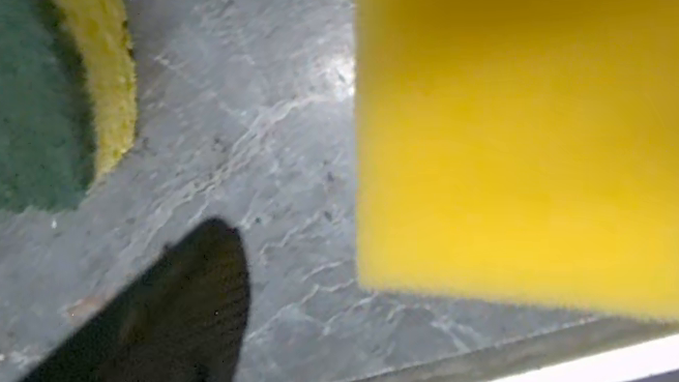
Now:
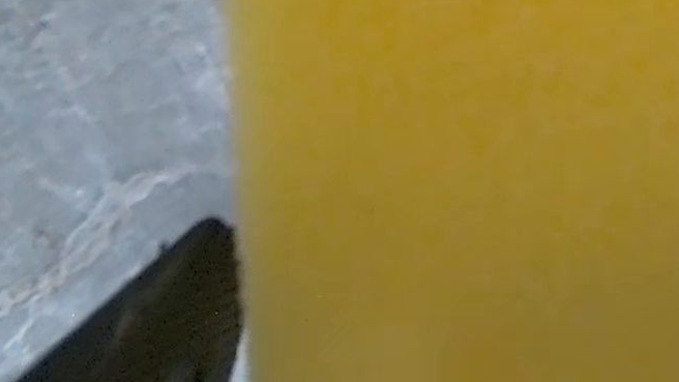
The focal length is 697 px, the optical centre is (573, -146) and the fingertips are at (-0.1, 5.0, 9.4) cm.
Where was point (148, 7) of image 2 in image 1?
out of view
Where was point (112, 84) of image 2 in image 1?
[269, 40]
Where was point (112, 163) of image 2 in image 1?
[265, 93]
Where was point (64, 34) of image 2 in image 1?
[243, 8]
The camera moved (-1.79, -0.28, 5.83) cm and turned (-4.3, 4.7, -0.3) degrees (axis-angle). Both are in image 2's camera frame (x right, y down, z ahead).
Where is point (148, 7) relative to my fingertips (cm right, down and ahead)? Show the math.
Match in image 1: out of view, so can't triangulate
Depth ≈ 9.6 cm
Right of the camera = (x - centre x) × depth / focal length = (148 - 573) × 9.6 / 697 = -5.9 cm
Down from the camera = (y - centre y) × depth / focal length = (7 - (-146)) × 9.6 / 697 = 2.1 cm
Offset = (right, down, depth) - fingertips = (-5.9, 2.1, 9.6) - (-0.1, 5.0, 9.4) = (-5.8, -2.9, 0.2) cm
Would closing now pinch that exact spot? no
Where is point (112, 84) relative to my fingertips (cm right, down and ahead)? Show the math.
Match in image 1: (269, 40)
Lens distortion: small
Corrected for the turn = (269, 40) rotated by (4.3, -4.7, 0.3) degrees = (203, -11)
Disparity in y = -11 - 84 = -95 px
Pixels from centre = -11 - (-146) = 135 px
Depth = (focal length × move down - pixels from centre × move ahead) / disparity = (697 × (-0.28) - 135 × 5.83) / (-95) = (-195.16 - 787.05) / (-95) = -982.21 / (-95) = 10.3 cm
Right of the camera ≈ -6.8 cm
Down from the camera ≈ 3.2 cm
Offset = (right, down, depth) - fingertips = (-6.8, 3.2, 10.3) - (-0.1, 5.0, 9.4) = (-6.7, -1.8, 0.9) cm
Would closing now pinch that exact spot? no
